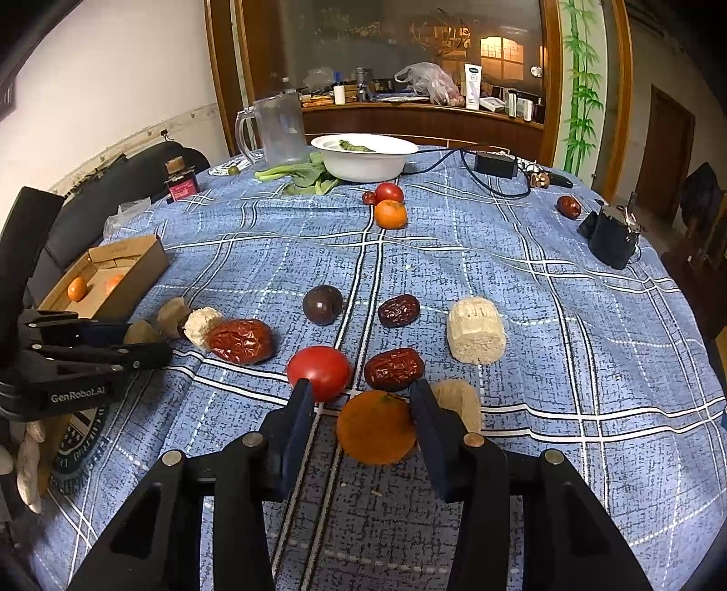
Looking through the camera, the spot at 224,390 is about 15.3 centimeters away.
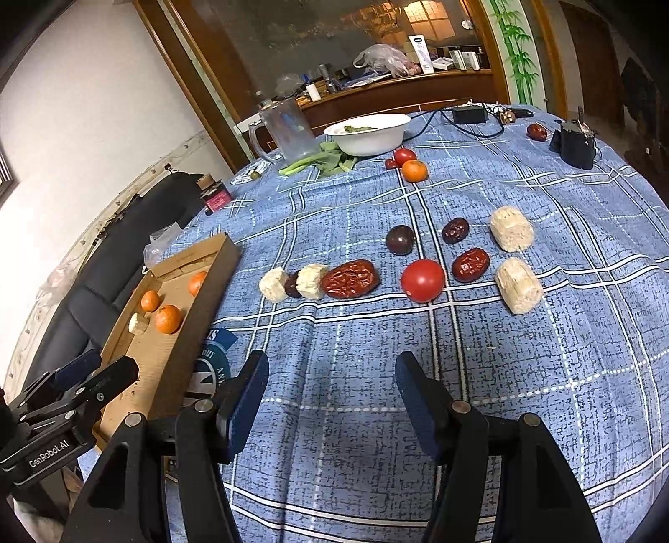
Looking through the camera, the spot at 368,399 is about 14.7 centimeters away.
